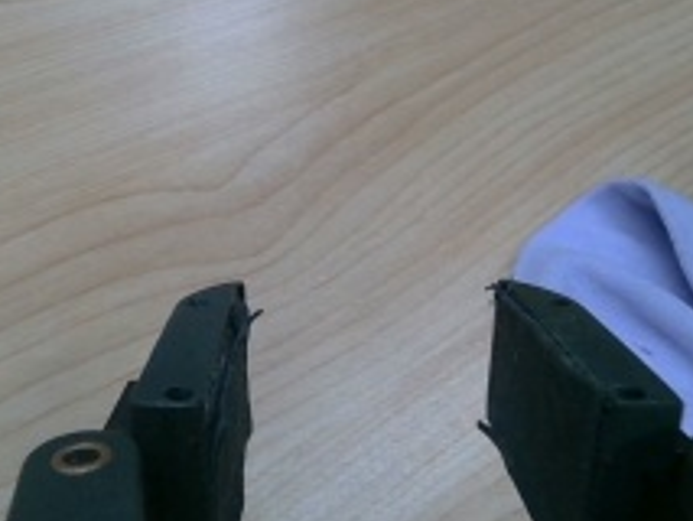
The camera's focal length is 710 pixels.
How much farther off is the surface at <297, 503> than the surface at <89, 480> in mm?
about 76 mm
Is the distance from the camera to the surface at <56, 56> greater than the distance to the surface at <353, 424>? Write 1 for yes and 0 for no.
1
How far off is the surface at <343, 398> from whoever took this picture in mm?
about 155 mm
Work out how far the surface at <164, 310> is from the camera's viewpoint. (Unit: mm)
about 163 mm
Can you tell if the surface at <597, 131> is more than 100 mm away from the camera? Write 1 for yes and 0 for no.
1
